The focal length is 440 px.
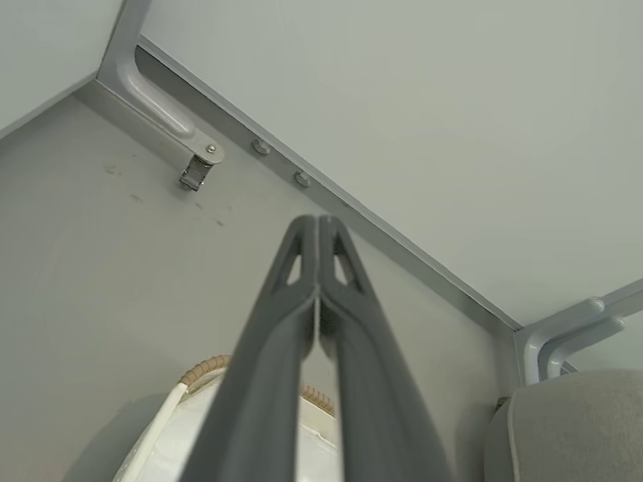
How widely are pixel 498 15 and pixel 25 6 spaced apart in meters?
0.528

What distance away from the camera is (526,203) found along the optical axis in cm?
72.8

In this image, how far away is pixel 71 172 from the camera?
0.560m

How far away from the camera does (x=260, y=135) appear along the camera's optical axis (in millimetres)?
740

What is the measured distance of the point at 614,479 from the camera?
53.0cm

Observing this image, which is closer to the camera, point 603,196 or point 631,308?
point 603,196

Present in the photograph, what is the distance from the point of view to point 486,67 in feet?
1.941

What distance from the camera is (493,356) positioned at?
0.951m

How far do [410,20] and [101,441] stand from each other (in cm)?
61.8

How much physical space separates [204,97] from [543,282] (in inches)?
27.86

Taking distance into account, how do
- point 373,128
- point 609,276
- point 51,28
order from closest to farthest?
point 51,28, point 373,128, point 609,276

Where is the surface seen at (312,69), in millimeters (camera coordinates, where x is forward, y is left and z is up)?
(639, 12, 260)

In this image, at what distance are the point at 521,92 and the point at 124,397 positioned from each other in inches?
25.07

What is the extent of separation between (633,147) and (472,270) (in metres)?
0.337

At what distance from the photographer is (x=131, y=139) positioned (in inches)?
25.41

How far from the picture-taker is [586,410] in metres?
0.605

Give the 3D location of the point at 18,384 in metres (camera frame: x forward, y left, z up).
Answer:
(0.423, 0.298, -0.141)

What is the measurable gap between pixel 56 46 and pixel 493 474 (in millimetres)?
795

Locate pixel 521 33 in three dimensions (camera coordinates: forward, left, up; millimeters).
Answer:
(553, -262, 270)

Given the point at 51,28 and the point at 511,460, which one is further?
the point at 511,460

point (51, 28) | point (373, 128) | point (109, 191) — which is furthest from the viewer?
point (373, 128)

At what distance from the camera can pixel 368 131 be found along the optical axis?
69.4 centimetres
